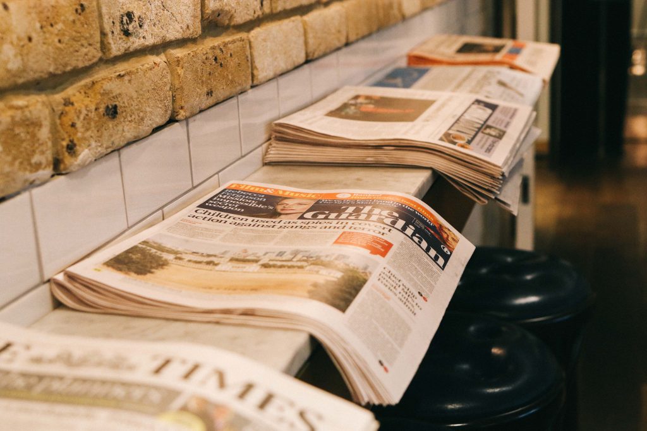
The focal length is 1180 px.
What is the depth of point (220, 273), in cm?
96.7
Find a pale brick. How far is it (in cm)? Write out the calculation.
Position in the image: (109, 110)
Edges: (54, 149), (167, 70)
Size in pixels = sqrt((167 - 54)**2 + (149 - 70)**2) = 138 px
Physical size ~ 12.0 cm
Distance from the camera = focal length * physical size / size in pixels = 1180 * 12.0 / 138 = 102.6 cm
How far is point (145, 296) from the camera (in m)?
0.931
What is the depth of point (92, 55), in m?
1.002
